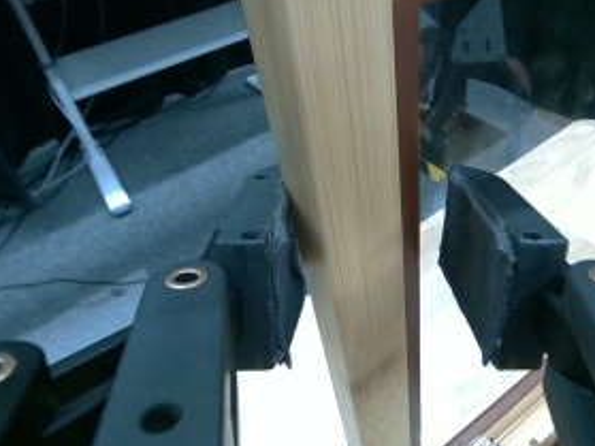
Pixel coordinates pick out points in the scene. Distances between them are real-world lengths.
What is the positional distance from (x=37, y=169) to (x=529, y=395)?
1934mm

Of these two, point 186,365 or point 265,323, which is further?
point 265,323

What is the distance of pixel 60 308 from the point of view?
130.7 cm

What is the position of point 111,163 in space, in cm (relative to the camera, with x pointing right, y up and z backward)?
(-69.0, 22.5, -180.4)

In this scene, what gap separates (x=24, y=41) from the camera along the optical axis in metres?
1.585

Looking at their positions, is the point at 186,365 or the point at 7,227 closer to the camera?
the point at 186,365

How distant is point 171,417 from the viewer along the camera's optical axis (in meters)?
0.054

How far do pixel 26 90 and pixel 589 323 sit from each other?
6.652ft

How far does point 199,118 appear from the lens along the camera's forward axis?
197.4 centimetres

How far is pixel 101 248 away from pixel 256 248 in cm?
150.0

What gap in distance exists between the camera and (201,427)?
5.0cm

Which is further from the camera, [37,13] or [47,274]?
[37,13]

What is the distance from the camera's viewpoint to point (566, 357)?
7.0 centimetres

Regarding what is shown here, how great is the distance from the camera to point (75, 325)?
125.9 centimetres

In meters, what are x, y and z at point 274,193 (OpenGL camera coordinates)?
(-0.005, 0.006, -0.097)

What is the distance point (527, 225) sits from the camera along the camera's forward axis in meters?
0.077

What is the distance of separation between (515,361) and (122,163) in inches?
73.37

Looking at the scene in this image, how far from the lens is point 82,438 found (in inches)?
2.58

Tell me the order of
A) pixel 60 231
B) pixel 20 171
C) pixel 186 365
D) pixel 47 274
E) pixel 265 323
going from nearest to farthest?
pixel 186 365 → pixel 265 323 → pixel 47 274 → pixel 60 231 → pixel 20 171

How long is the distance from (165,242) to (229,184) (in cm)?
30.4

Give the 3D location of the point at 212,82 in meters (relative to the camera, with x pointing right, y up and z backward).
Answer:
(-0.389, 0.654, -2.183)

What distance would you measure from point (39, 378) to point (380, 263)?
0.211ft

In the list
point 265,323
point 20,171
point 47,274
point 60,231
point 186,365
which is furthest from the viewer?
point 20,171
